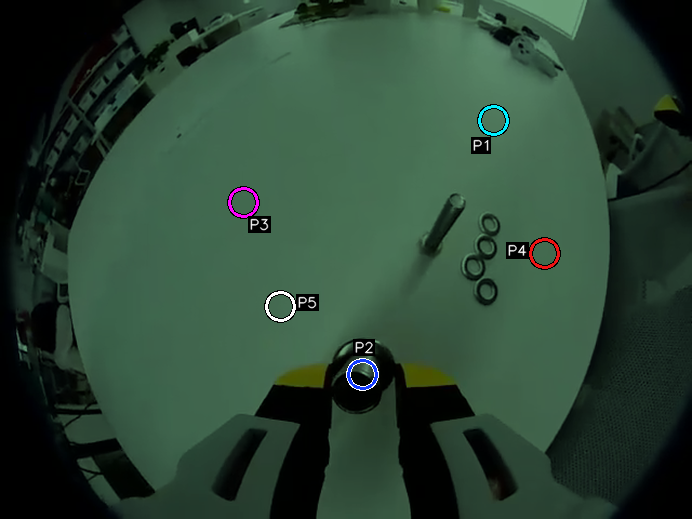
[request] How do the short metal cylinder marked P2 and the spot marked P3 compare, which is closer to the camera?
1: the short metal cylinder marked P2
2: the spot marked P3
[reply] 1
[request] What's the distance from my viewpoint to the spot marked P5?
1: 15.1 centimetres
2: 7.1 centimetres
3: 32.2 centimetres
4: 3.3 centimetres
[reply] 1
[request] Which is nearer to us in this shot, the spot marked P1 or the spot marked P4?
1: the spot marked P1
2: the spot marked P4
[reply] 2
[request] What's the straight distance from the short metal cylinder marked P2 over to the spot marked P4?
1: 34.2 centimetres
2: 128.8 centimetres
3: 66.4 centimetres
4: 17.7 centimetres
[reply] 4
